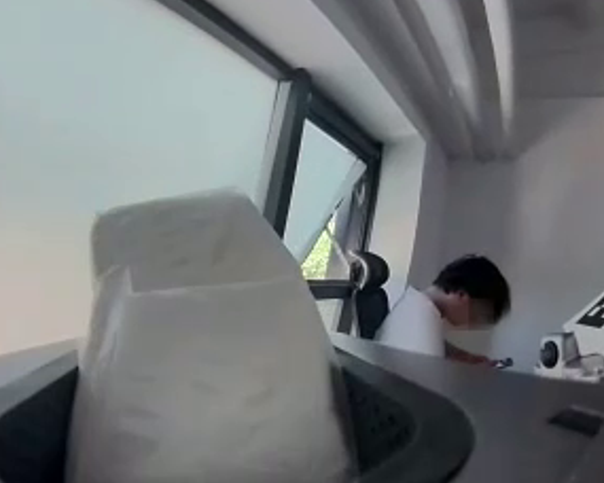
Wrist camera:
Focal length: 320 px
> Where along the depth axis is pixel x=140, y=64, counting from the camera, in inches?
27.4 inches
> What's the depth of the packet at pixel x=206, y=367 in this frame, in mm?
80 millimeters
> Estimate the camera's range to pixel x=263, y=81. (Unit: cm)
112.2 centimeters
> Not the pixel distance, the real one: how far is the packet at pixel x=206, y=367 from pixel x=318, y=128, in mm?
1471 millimeters
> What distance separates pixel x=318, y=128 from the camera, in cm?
143.9 centimeters
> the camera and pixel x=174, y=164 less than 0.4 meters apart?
No
